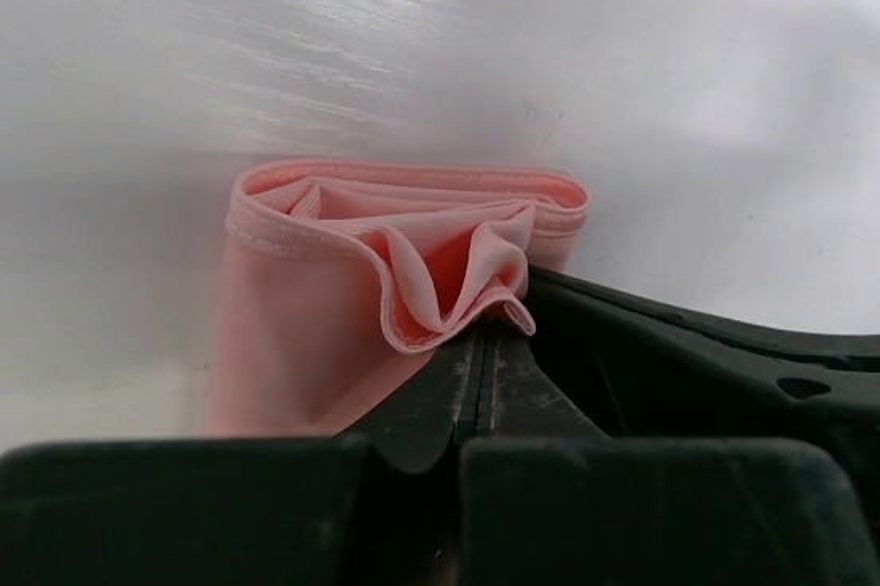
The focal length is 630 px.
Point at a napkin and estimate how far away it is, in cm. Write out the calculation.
Pixel: (311, 328)
Edge pixels: (219, 295), (526, 311)
Size in the image = √((526 - 219)² + (311 - 295)²) = 307 px
True size ≈ 6.1 cm
Distance from the camera = focal length · true size / size in the image = 630 · 6.1 / 307 = 12.5 cm
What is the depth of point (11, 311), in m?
0.11
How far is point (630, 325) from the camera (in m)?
0.13
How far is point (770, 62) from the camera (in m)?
0.18
